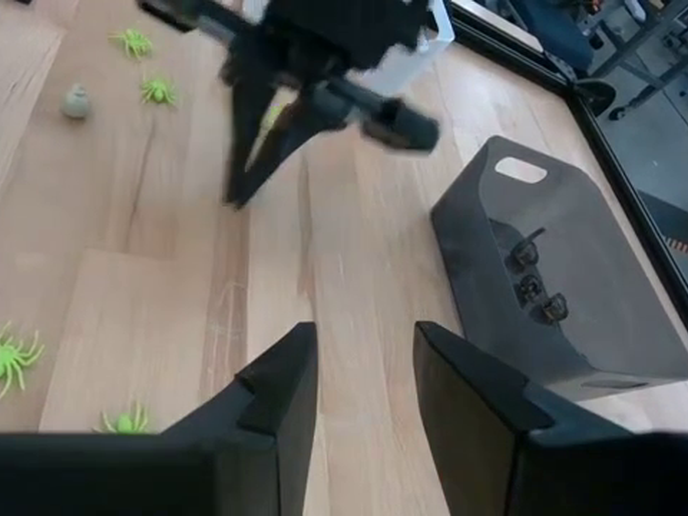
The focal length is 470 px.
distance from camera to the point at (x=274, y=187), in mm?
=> Looks like 342 mm.
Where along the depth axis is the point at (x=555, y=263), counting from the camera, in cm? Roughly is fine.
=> I'd say 44 cm.
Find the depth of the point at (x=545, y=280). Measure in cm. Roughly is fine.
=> The point at (x=545, y=280) sits about 45 cm away.
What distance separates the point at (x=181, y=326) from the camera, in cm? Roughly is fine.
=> It's roughly 25 cm from the lens.
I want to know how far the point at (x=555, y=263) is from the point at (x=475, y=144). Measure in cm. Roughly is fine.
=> Around 17 cm.
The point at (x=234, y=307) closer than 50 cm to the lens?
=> Yes
